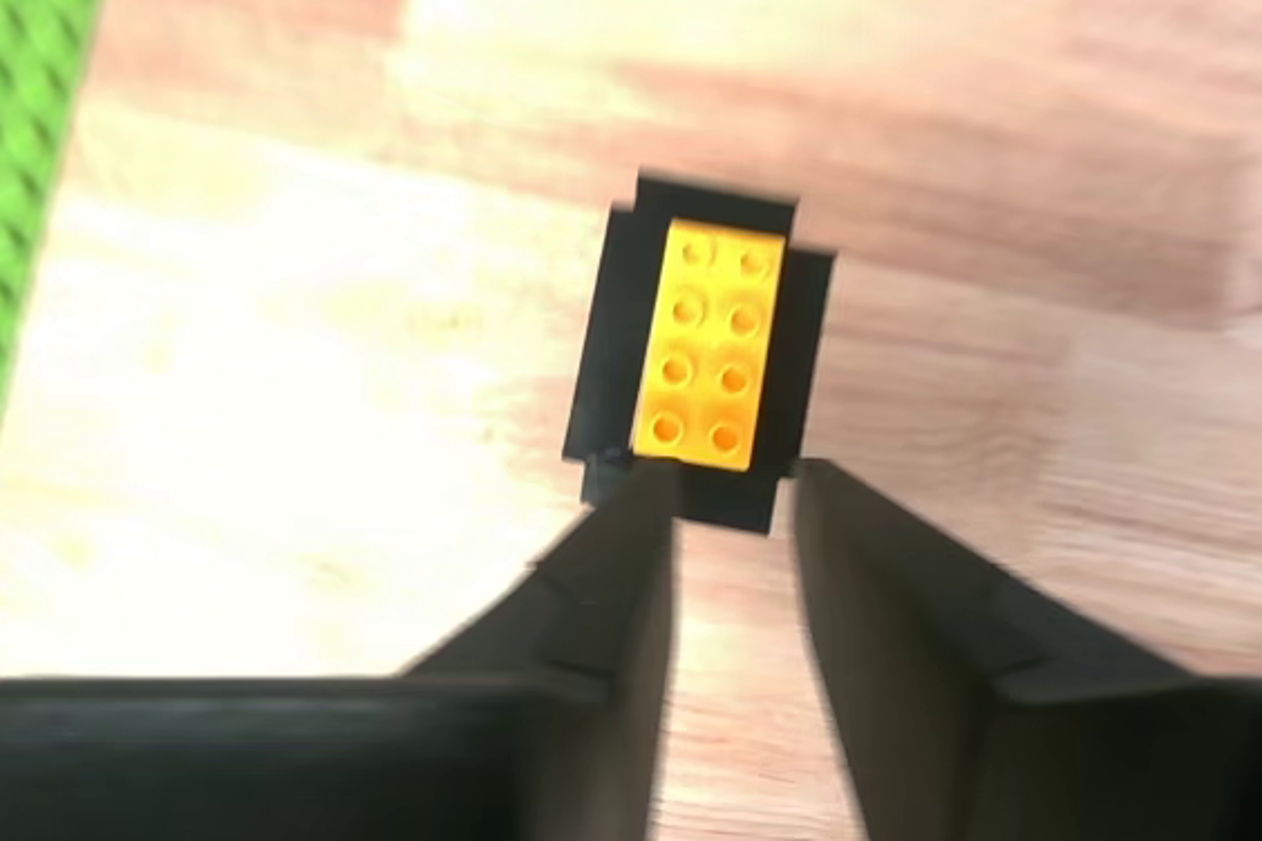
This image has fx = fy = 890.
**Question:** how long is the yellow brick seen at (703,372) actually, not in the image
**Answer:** around 0.066m

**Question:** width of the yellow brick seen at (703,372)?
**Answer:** It measures about 0.034m.

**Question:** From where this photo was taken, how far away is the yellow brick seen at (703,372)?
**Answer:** It's about 0.248m away.

